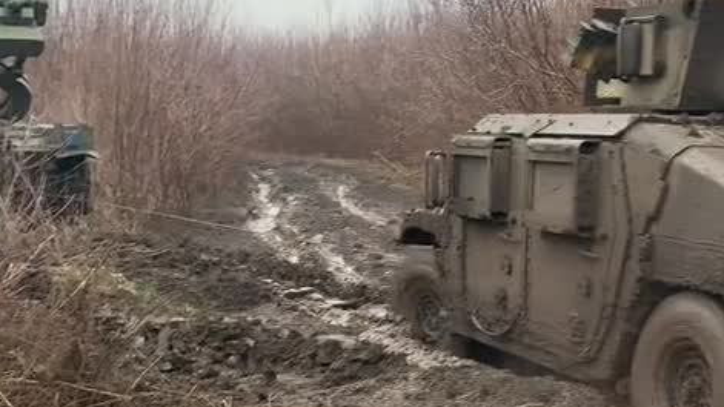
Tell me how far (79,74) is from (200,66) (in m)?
2.65

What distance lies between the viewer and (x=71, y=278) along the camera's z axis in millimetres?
6946

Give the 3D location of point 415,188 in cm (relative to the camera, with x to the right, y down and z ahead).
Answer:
(95, -27, 2449)

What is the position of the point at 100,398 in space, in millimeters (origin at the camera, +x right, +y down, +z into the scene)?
(-1229, 918, 6527)

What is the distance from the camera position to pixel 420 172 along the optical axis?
24991 millimetres

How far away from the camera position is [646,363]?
21.5 ft

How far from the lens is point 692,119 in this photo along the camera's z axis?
6922mm

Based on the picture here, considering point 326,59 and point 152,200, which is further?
point 326,59

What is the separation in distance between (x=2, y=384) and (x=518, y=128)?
11.6 ft

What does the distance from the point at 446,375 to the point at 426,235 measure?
198 centimetres

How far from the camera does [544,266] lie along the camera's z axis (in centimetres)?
752

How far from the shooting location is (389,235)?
58.2ft

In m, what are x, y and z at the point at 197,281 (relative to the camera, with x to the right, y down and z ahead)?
(-1.47, 0.70, 12.39)

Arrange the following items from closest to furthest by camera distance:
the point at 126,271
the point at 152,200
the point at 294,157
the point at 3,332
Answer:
the point at 3,332 < the point at 126,271 < the point at 152,200 < the point at 294,157

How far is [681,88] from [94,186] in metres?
9.16

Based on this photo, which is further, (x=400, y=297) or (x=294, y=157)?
(x=294, y=157)

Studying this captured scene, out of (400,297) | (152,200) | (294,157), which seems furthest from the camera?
(294,157)

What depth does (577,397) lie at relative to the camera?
652cm

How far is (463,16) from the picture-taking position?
18703 mm

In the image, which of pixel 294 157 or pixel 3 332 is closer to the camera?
pixel 3 332

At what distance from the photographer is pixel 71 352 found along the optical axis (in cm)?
650

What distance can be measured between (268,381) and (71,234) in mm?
1427

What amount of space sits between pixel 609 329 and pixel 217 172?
15971 millimetres
